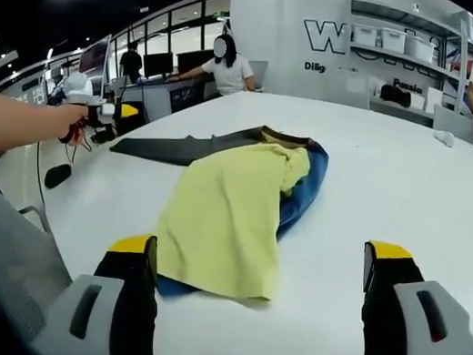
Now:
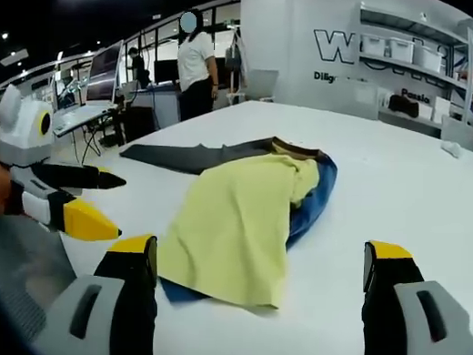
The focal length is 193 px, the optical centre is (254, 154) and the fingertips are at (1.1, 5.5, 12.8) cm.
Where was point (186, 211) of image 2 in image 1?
[175, 203]
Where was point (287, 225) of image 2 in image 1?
[278, 214]
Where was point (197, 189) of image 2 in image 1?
[186, 181]
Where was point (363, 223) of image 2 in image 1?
[355, 211]
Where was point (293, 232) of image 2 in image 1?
[283, 221]
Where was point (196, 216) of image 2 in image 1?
[185, 207]
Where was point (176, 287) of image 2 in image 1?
[166, 280]
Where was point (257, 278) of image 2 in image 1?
[248, 269]
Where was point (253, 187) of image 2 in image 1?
[242, 176]
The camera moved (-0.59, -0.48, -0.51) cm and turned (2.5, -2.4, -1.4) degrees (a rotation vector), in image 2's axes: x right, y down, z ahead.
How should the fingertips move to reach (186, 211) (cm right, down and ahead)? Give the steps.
Match in image 1: (175, 203)
Lens distortion: small
With the camera's turn undone = (175, 203) rotated by (-2.5, 2.4, 1.4) degrees = (182, 209)
Disparity in x = 182 − 186 = -4 px, too small to triangulate
Estimated depth ≈ 28.8 cm
Right of the camera ≈ -10.9 cm
Down from the camera ≈ 9.2 cm
From the fingertips = (right, down, depth) − fingertips = (-10.9, 9.2, 28.8) − (1.1, 5.5, 12.8) = (-12.0, 3.7, 16.0) cm
Between the fingers? no
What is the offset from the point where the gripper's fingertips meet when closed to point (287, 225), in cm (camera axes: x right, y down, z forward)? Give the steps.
Match in image 1: (278, 214)
Lens distortion: small
With the camera's turn undone = (278, 214) rotated by (-2.5, 2.4, 1.4) degrees = (285, 224)
Disparity in x = 285 − 287 = -2 px, too small to triangulate
Estimated depth ≈ 24.1 cm
Right of the camera ≈ 4.4 cm
Down from the camera ≈ 9.4 cm
From the fingertips = (right, down, depth) − fingertips = (4.4, 9.4, 24.1) − (1.1, 5.5, 12.8) = (3.3, 3.9, 11.3) cm
Between the fingers? no
